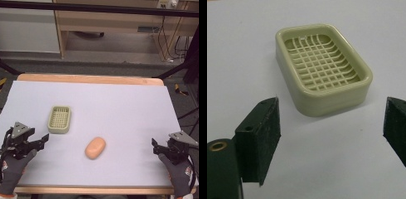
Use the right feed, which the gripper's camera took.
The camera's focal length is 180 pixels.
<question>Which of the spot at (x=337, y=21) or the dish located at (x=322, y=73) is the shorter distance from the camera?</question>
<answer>dish located at (x=322, y=73)</answer>
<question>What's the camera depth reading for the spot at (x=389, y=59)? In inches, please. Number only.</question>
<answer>10.1</answer>
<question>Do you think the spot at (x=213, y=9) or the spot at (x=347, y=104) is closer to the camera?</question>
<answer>spot at (x=347, y=104)</answer>
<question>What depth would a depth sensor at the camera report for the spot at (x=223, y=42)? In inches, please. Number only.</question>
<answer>10.2</answer>
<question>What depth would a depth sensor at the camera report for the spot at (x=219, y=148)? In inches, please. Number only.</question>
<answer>2.6</answer>
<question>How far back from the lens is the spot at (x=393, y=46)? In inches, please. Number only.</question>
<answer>11.0</answer>
